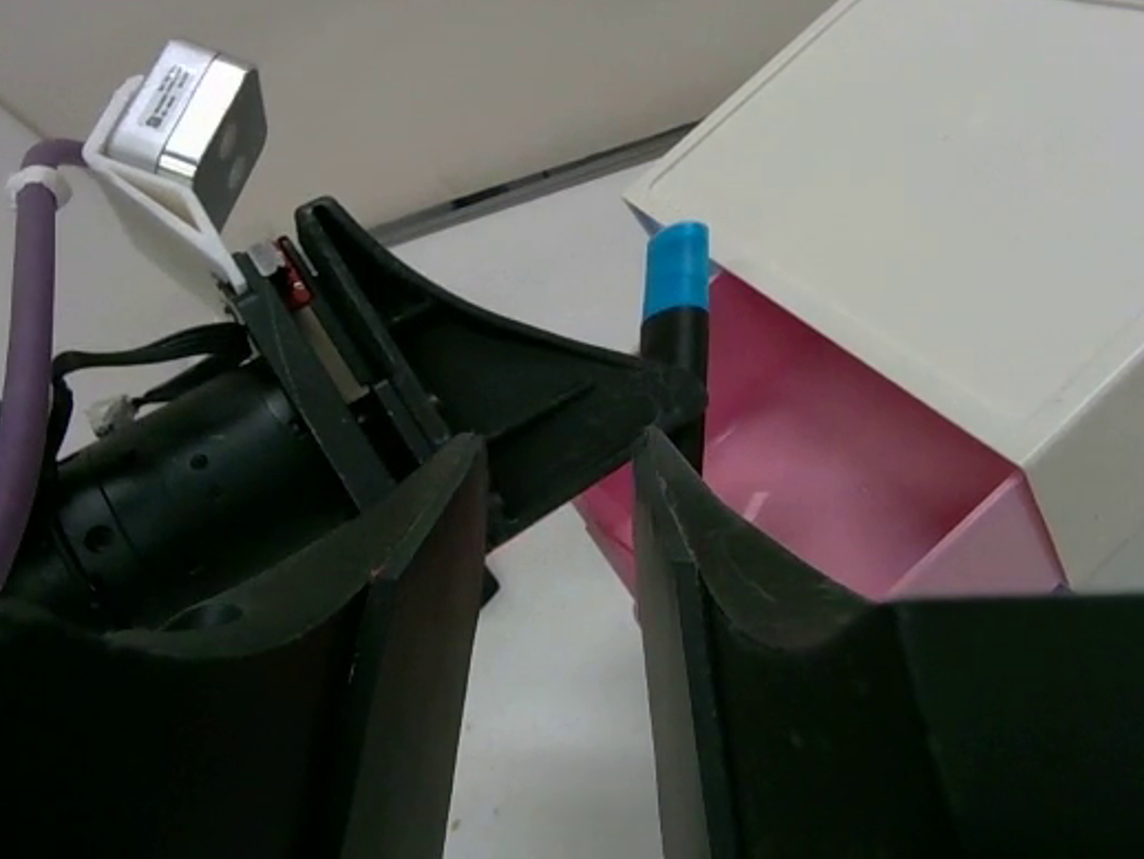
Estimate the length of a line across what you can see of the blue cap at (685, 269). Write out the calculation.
Actual size ≈ 1.8 cm
Edges: (648, 268), (707, 271)
Size in pixels = √((707 - 648)² + (271 - 268)²) = 59 px
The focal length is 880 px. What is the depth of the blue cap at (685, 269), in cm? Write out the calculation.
Depth = focal length · actual size / size in pixels = 880 · 1.8 / 59 = 26.8 cm
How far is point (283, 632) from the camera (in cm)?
6.7
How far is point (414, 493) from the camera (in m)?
0.112
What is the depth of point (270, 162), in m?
0.852
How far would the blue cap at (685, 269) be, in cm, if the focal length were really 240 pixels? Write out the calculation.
Depth = focal length · actual size / size in pixels = 240 · 1.8 / 59 = 7.3 cm
